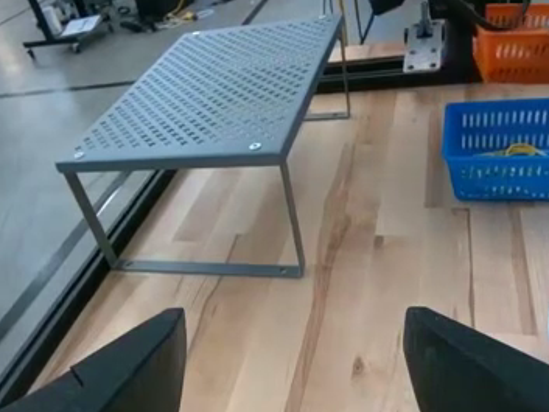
### How far to the side of the end effector does the grey perforated metal stand at x=209, y=114 lie? In centimeters, please. Roughly is fine.
5 centimeters left.

### Would the grey perforated metal stand at x=209, y=114 remain out ahead of the end effector after it moves 16 centimeters forward? Answer yes or no.
Yes.

